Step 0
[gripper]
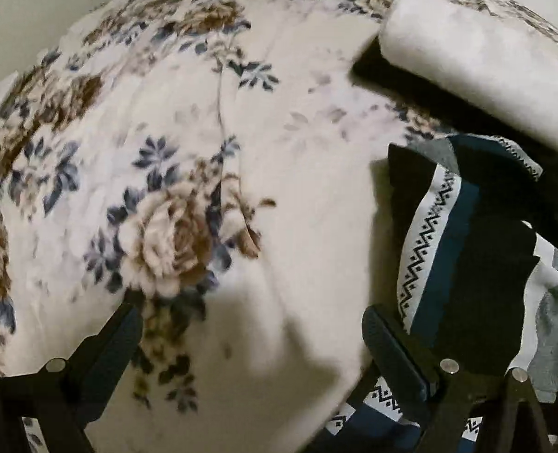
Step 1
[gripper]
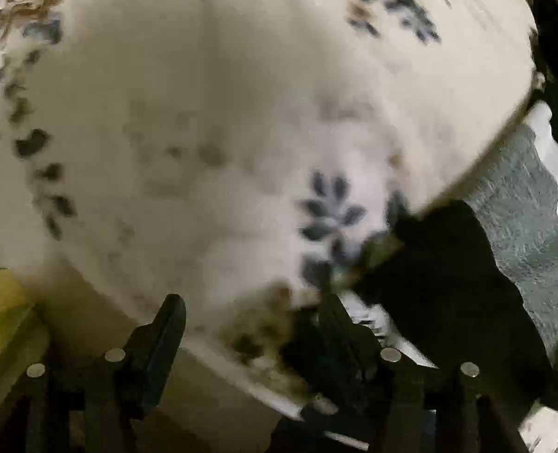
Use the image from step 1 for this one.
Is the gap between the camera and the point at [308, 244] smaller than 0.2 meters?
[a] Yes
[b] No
a
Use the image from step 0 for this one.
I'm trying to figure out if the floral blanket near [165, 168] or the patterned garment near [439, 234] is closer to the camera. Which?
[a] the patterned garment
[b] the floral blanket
a
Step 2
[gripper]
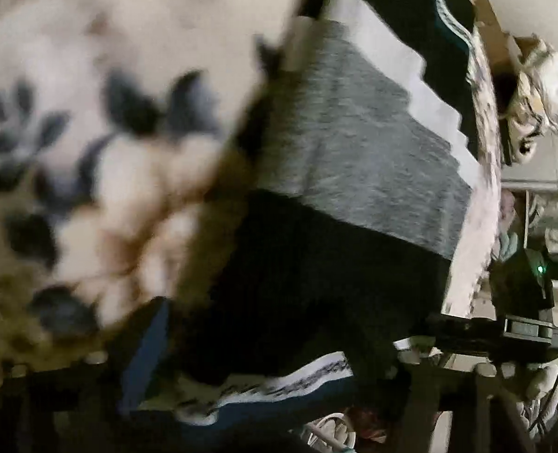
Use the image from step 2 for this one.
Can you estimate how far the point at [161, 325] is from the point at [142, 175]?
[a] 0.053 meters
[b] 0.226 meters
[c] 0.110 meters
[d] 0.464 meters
a
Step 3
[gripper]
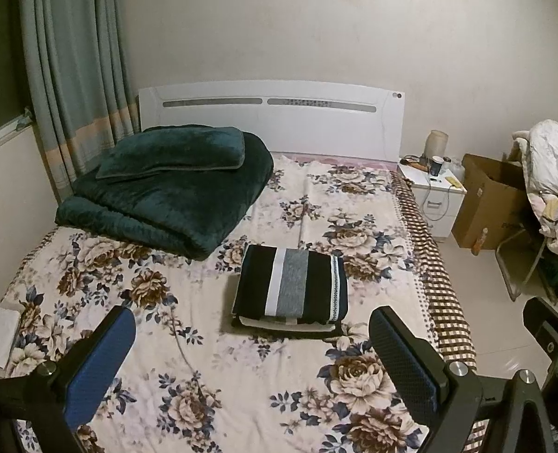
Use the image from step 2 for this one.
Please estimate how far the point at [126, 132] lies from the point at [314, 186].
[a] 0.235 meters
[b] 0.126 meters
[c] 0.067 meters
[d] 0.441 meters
c
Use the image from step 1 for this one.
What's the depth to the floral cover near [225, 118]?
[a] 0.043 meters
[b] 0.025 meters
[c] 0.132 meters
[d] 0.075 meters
c
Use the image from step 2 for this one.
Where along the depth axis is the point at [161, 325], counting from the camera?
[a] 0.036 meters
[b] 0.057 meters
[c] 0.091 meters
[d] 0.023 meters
c
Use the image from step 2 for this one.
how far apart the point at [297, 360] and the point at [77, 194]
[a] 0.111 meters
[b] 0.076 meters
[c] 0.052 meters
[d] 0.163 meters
a
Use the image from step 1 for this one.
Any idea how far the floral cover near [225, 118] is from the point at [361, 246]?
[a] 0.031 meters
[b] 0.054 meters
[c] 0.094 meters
c
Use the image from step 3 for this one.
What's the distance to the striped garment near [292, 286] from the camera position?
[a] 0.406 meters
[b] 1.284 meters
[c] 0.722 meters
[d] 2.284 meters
c
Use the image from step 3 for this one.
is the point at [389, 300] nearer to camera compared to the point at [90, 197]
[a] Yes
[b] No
a
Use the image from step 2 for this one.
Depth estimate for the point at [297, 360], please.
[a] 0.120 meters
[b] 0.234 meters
a
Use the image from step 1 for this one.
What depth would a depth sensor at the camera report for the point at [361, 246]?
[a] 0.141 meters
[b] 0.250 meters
a
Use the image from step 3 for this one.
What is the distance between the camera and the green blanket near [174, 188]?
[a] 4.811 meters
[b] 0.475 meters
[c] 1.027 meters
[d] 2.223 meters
c
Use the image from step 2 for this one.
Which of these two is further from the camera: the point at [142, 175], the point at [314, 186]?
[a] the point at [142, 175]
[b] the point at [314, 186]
b
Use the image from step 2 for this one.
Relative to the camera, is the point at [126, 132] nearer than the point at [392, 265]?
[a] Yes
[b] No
a
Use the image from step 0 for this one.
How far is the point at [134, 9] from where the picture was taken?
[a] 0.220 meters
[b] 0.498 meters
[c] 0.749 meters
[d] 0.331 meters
b
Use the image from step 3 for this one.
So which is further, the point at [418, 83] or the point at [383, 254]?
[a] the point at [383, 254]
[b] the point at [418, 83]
b
